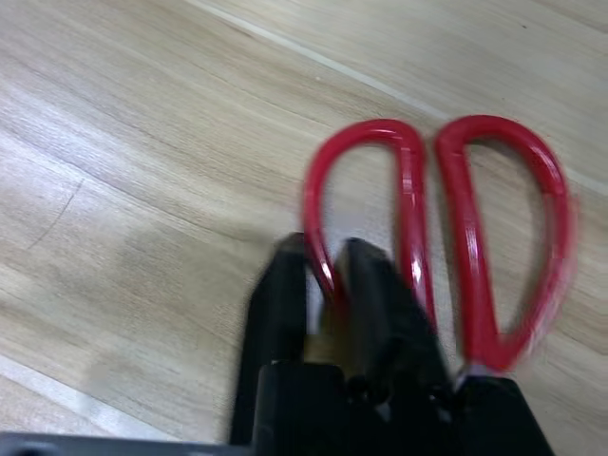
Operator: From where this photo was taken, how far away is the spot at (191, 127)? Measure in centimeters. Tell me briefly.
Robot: The camera sees the spot at (191, 127) at a depth of 13.2 centimeters.
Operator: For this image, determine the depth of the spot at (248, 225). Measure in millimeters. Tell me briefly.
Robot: The estimated depth of the spot at (248, 225) from the camera is 125 millimeters.
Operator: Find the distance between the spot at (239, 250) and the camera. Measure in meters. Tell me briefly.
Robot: The spot at (239, 250) appears at a camera distance of 0.124 meters.
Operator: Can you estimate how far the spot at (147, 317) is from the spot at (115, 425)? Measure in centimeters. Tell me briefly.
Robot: As the crow flies, the spot at (115, 425) to the spot at (147, 317) is 3.3 centimeters.
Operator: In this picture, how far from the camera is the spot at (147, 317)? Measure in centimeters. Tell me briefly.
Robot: From the lens, the spot at (147, 317) is about 11.9 centimeters away.
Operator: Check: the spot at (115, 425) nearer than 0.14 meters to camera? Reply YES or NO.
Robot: YES
